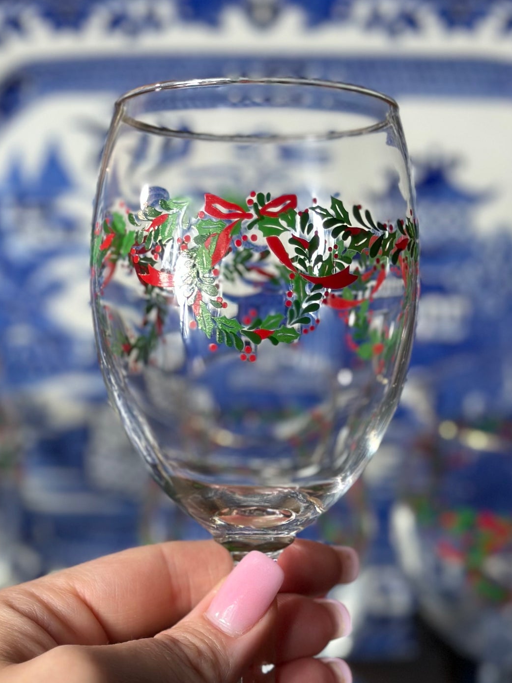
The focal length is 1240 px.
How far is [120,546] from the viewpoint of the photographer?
2.80ft

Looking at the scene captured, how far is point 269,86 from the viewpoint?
374 mm

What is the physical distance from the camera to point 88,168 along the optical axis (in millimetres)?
864

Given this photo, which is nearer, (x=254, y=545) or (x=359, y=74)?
(x=254, y=545)

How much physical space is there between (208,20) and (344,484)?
1.65 feet

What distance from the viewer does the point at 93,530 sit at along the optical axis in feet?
2.83

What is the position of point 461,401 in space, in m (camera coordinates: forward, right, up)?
(0.83, 0.14, -0.04)

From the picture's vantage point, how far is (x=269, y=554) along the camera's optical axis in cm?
40

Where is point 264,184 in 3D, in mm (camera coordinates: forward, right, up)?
(371, 2, 46)

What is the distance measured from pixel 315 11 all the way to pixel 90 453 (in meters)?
0.33

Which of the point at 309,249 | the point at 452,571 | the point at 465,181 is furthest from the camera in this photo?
the point at 465,181

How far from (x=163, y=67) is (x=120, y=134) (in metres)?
0.48

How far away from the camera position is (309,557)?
0.47 metres

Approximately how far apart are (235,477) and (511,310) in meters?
0.51

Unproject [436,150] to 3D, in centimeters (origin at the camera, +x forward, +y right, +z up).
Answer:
(84, 12, 13)

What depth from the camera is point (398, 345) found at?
0.38m

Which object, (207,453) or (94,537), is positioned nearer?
(207,453)

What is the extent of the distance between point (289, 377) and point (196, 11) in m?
0.50

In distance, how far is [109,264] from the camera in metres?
0.37

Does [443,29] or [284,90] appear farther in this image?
[443,29]

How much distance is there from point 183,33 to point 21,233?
176 millimetres

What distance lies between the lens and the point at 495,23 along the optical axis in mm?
823

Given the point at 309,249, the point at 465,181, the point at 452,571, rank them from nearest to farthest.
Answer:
the point at 309,249 → the point at 452,571 → the point at 465,181
